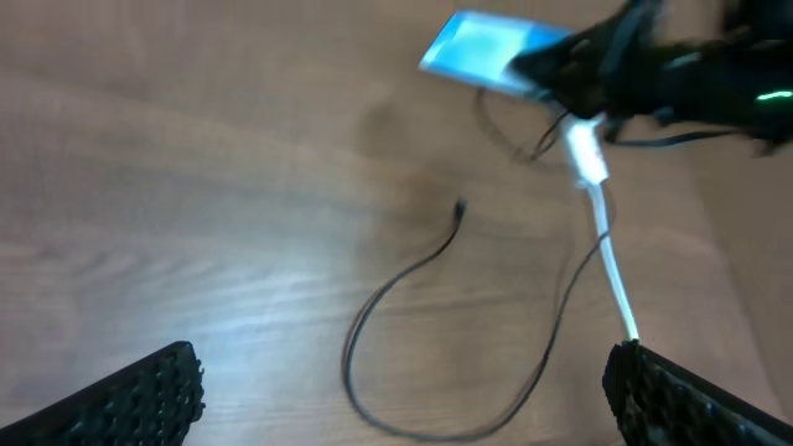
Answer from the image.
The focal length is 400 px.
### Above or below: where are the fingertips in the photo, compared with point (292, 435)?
above

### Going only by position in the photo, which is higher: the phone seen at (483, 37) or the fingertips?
the phone seen at (483, 37)

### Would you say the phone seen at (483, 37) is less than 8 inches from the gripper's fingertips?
no

